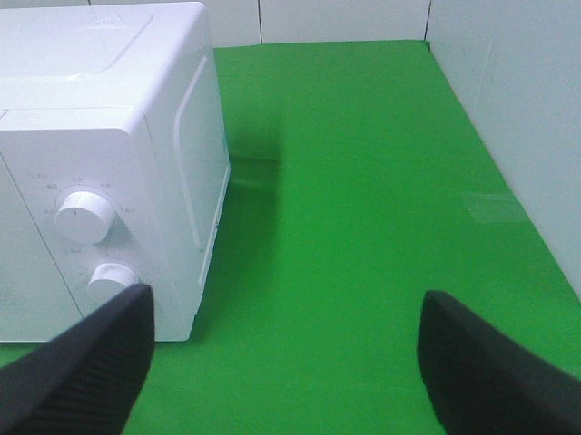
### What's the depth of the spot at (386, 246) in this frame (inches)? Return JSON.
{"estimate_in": 21.1}

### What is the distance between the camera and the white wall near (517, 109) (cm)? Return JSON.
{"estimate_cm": 58.0}

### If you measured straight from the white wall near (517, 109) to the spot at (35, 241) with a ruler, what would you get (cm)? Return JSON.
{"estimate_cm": 55.5}

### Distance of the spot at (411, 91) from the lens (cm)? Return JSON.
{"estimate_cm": 82.1}

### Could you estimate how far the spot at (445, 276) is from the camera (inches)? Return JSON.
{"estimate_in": 19.7}

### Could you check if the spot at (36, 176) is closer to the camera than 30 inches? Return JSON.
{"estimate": true}

